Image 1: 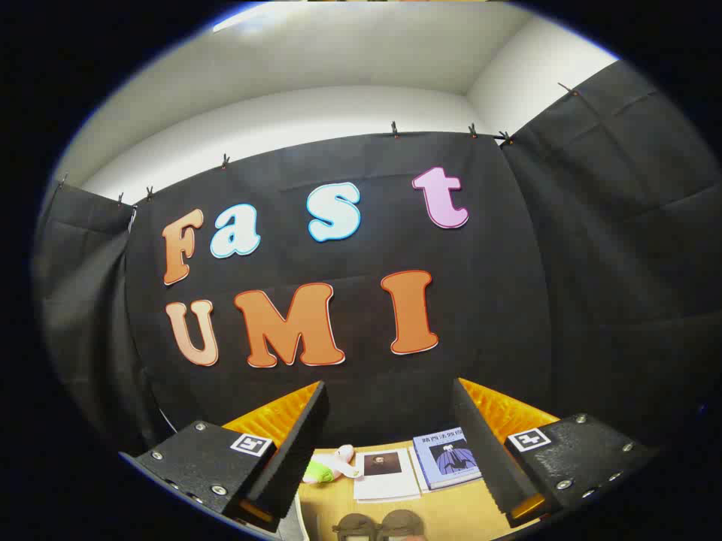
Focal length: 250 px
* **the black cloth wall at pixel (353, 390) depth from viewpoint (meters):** 0.733
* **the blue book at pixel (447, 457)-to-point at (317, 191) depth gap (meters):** 0.465
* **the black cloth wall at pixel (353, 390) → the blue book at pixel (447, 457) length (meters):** 0.410
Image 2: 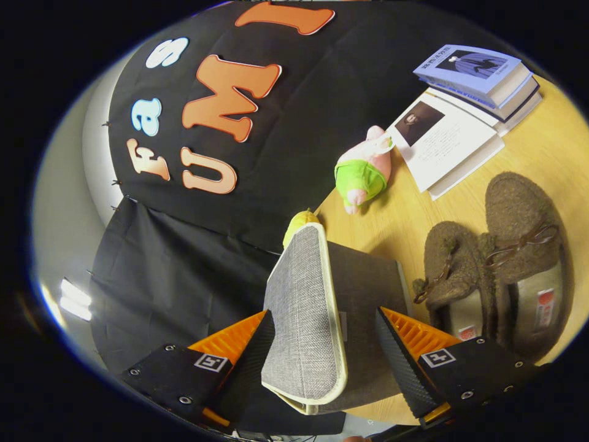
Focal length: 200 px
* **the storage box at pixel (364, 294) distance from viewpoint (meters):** 0.202
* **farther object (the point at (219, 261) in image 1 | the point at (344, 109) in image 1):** point at (344, 109) in image 1
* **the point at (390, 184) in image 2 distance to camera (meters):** 0.387
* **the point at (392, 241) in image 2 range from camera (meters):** 0.326
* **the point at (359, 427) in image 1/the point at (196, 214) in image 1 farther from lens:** point at (196, 214) in image 1
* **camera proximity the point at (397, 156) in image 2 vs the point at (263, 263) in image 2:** point at (397, 156) in image 2
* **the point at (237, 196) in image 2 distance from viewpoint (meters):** 0.968
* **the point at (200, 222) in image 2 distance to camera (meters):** 1.206
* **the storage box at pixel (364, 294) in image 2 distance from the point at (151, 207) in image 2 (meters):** 1.442
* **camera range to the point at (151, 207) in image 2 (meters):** 1.134
